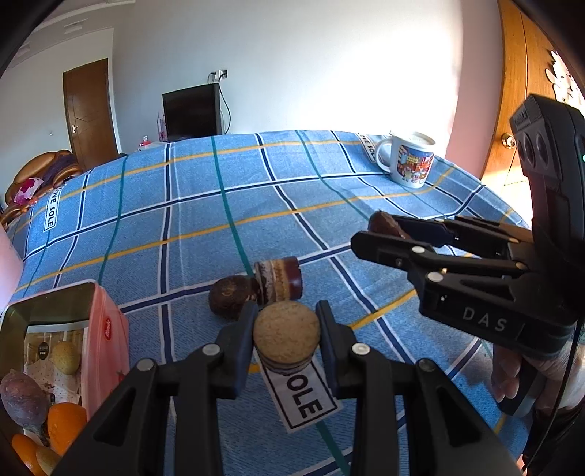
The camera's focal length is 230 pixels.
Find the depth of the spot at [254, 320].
Around 106 mm

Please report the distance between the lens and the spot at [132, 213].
Around 250 mm

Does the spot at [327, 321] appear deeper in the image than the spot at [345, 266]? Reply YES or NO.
NO

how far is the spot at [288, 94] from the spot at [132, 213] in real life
Around 1236 mm

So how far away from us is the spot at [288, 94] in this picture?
Around 1095 mm

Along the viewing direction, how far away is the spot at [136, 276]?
Around 177 mm

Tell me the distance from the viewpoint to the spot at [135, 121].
Around 2239 mm

